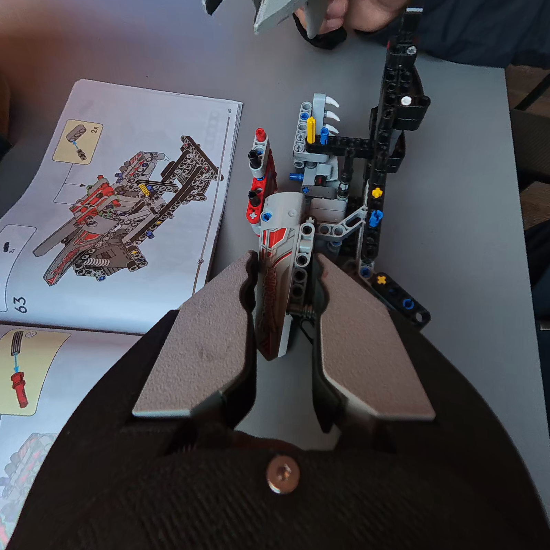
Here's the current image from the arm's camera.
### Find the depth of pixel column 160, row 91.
About 9.1 inches.

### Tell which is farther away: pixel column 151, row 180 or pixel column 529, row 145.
Pixel column 529, row 145.

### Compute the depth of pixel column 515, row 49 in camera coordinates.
About 10.2 inches.

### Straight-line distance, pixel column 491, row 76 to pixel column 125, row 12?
About 13.7 inches.

